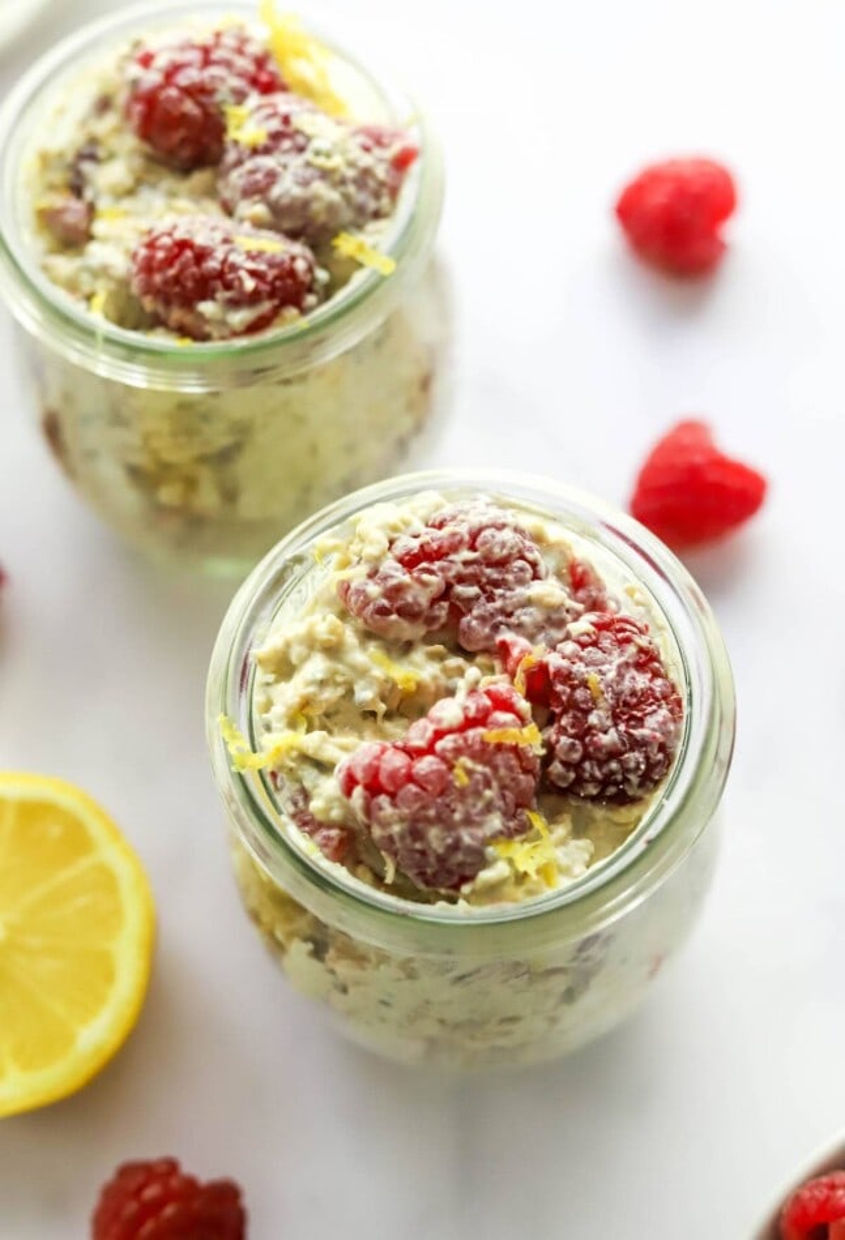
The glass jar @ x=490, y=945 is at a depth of 16 in.
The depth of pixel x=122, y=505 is 19 in.
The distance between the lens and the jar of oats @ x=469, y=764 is 15 in.
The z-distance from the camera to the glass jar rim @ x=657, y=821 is 16 in.
